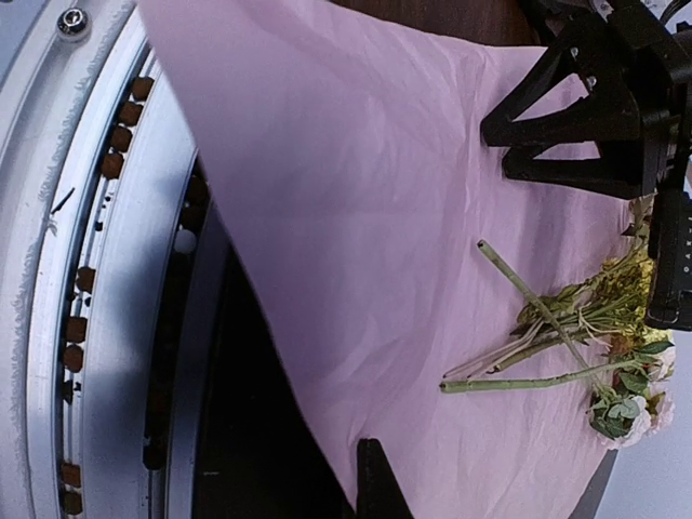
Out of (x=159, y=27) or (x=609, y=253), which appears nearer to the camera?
(x=159, y=27)

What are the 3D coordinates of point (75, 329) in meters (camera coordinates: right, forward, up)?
(-0.081, 0.085, -0.021)

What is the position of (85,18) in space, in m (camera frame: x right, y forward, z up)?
(-0.084, 0.078, 0.076)

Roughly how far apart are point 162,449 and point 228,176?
9.3 cm

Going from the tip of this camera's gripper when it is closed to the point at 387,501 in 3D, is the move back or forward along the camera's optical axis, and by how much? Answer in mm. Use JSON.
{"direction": "back", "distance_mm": 30}

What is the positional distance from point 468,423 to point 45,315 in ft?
0.66

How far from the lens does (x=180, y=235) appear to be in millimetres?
104

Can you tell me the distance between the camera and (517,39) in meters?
0.23

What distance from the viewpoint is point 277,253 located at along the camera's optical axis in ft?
0.40

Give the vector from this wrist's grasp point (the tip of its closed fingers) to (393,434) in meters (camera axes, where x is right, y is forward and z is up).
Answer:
(0.017, 0.060, -0.025)

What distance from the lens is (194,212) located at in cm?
10.7

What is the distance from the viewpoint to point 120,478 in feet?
0.29

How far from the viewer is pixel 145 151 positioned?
0.317 feet

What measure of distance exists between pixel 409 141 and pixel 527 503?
30.7 centimetres

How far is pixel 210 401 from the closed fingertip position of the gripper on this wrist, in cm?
5.2

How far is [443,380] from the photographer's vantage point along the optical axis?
170 millimetres

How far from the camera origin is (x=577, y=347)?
0.27 metres

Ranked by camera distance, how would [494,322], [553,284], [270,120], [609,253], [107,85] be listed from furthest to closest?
[609,253] > [553,284] > [494,322] > [270,120] > [107,85]

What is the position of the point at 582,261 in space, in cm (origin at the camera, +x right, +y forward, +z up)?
(19.4, 26.6, -0.3)

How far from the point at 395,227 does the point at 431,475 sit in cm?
13.2

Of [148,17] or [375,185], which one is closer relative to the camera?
[148,17]

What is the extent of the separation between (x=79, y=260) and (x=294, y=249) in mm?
71

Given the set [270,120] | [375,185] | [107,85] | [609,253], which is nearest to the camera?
[107,85]

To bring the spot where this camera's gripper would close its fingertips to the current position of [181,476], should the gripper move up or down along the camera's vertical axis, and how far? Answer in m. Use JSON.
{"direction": "down", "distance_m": 0.021}

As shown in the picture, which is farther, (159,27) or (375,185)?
(375,185)

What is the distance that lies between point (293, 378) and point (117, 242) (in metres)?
0.08

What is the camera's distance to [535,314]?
0.21m
